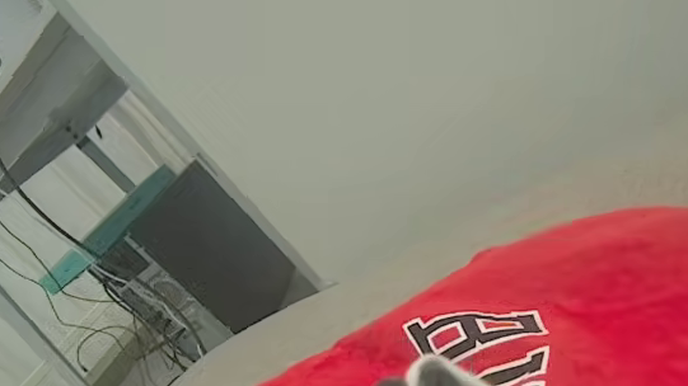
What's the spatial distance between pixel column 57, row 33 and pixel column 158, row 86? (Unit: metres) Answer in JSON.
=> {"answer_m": 0.16}
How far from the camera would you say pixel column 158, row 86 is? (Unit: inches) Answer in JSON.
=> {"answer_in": 31}
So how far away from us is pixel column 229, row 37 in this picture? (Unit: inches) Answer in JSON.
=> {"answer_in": 29}
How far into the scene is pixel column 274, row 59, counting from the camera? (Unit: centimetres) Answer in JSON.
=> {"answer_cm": 72}
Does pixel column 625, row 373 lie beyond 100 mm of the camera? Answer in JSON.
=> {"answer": true}
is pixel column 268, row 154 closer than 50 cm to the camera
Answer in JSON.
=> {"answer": false}
